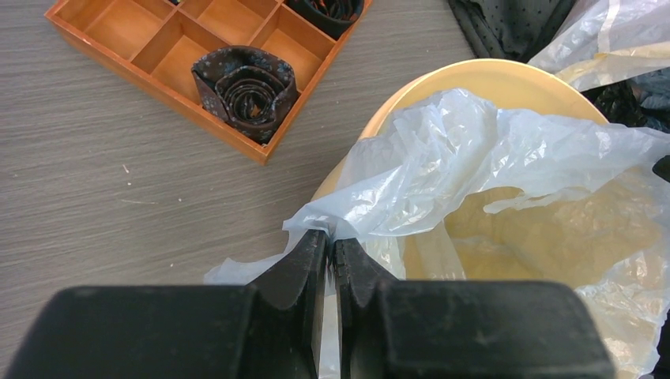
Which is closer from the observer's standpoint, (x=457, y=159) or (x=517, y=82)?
(x=457, y=159)

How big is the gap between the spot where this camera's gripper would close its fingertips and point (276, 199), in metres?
0.28

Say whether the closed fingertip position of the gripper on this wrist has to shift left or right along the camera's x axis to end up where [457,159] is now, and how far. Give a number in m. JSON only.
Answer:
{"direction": "right", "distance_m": 0.066}

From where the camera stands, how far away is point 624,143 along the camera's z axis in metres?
0.22

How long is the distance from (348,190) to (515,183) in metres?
0.12

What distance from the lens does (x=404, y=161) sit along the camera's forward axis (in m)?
0.16

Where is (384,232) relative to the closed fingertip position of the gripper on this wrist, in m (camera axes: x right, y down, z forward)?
(0.025, 0.001, 0.006)

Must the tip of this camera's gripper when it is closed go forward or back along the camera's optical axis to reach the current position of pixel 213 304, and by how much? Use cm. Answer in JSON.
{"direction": "back", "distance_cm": 11.6}

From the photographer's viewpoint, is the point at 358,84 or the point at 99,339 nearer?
the point at 99,339

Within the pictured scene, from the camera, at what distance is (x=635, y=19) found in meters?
0.40

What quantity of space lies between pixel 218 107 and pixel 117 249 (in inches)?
7.36

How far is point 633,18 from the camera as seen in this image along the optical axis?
40.9 cm

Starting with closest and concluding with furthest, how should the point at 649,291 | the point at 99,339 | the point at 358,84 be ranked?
the point at 99,339 → the point at 649,291 → the point at 358,84

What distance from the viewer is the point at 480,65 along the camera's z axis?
9.21 inches

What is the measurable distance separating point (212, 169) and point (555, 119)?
344mm

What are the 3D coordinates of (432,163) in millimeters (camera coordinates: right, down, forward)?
(48, -14, 167)

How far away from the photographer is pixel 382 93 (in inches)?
19.19

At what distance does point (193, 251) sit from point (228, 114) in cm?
15.9

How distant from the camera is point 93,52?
363 millimetres

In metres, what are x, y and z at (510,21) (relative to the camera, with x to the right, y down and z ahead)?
(0.281, -0.272, 0.542)

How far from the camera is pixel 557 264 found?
0.25m

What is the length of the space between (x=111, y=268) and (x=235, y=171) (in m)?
0.17

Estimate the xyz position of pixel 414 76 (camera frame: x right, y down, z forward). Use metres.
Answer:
(0.118, -0.171, 0.507)

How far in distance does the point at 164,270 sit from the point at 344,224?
0.31 metres

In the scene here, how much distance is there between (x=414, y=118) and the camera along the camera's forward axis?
16.8 centimetres

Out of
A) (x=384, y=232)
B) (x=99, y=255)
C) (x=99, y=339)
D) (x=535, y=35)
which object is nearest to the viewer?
(x=99, y=339)

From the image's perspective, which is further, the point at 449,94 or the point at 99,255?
the point at 99,255
